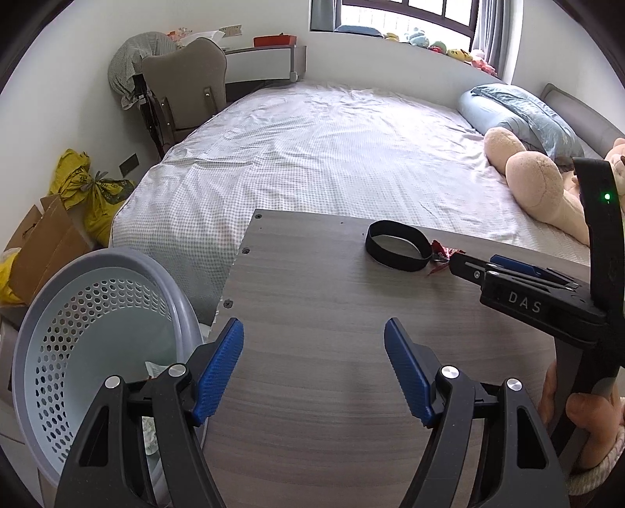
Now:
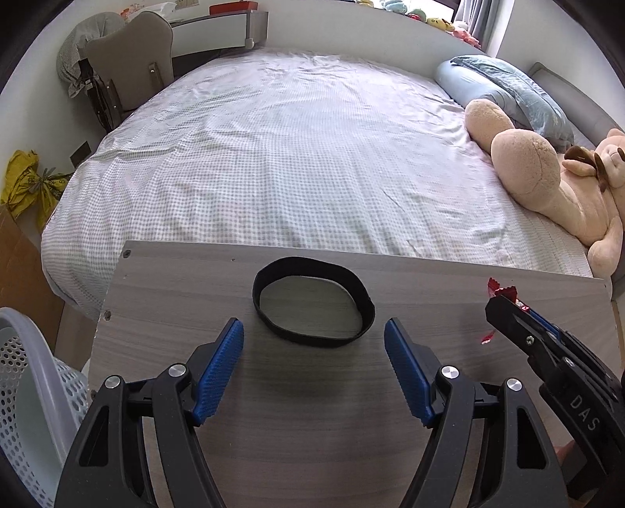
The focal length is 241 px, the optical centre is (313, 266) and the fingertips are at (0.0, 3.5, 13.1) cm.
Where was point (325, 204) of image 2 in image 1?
[380, 211]
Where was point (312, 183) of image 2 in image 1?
[368, 195]
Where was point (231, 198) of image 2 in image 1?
[309, 202]
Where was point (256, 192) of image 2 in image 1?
[328, 199]
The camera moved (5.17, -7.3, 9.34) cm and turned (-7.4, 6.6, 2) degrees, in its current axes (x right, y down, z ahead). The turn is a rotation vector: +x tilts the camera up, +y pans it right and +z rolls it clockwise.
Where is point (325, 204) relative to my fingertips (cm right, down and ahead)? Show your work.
Match in image 1: (380, 211)
Lens distortion: too large to triangulate
Depth ≈ 31.0 cm
Right of the camera = (x - centre x) · depth / focal length = (325 - 313) · 31.0 / 241 = 1.5 cm
Down from the camera = (y - centre y) · depth / focal length = (204 - 266) · 31.0 / 241 = -8.0 cm
From the fingertips = (right, down, depth) - fingertips = (1.5, -8.0, 31.0) - (0.0, 3.5, 13.1) = (1.5, -11.5, 17.9) cm
Is that point where the fingertips would close? no
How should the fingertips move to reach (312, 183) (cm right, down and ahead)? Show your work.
Match in image 1: (368, 195)
Lens distortion: too large to triangulate
Depth ≈ 33.0 cm
Right of the camera ≈ -0.2 cm
Down from the camera ≈ -12.0 cm
From the fingertips = (right, down, depth) - fingertips = (-0.2, -12.0, 33.0) - (0.0, 3.5, 13.1) = (-0.2, -15.5, 19.9) cm
Is that point where the fingertips would close? no
